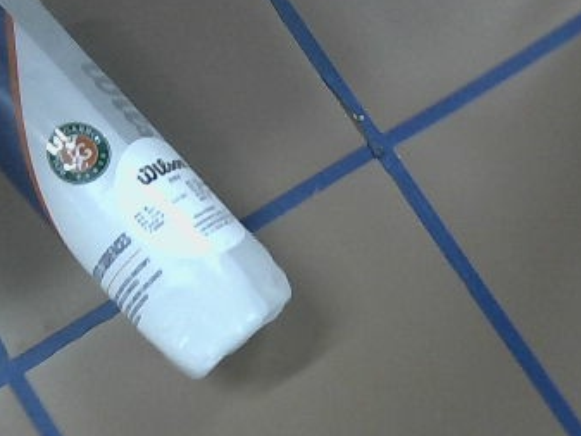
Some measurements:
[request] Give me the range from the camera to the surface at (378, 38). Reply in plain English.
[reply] The z-distance from the camera to the surface at (378, 38) is 47.1 cm.
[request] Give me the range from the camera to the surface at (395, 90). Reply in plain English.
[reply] The z-distance from the camera to the surface at (395, 90) is 46.5 cm.
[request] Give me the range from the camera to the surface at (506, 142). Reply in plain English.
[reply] The z-distance from the camera to the surface at (506, 142) is 46.4 cm.
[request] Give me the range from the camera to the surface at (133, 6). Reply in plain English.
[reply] The z-distance from the camera to the surface at (133, 6) is 46.5 cm.
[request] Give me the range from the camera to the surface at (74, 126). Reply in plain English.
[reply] The z-distance from the camera to the surface at (74, 126) is 37.3 cm.
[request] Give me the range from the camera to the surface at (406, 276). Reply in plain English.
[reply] The z-distance from the camera to the surface at (406, 276) is 44.4 cm.
